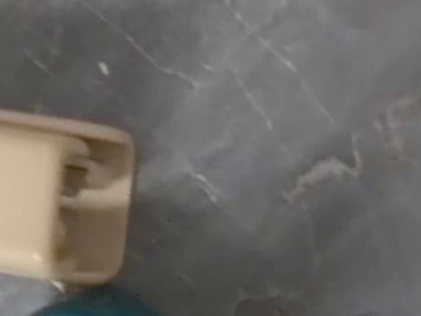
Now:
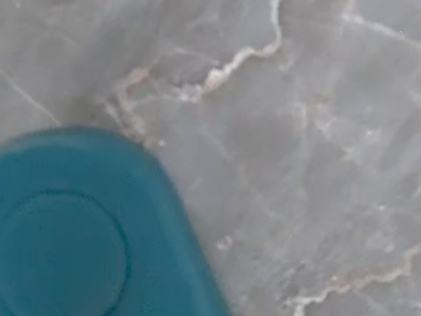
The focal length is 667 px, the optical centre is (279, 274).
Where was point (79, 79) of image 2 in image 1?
[359, 93]
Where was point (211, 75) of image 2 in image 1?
out of view
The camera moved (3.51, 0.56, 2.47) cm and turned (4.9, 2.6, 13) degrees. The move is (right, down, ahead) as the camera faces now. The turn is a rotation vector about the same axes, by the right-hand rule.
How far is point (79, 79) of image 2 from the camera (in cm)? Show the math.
Same point in image 1: (359, 93)
Lens distortion: small, but non-square pixels can throw off triangulation
Depth ≈ 10.7 cm
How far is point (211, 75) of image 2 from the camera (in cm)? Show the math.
Same point in image 1: out of view, so can't triangulate
Depth ≈ 10.7 cm
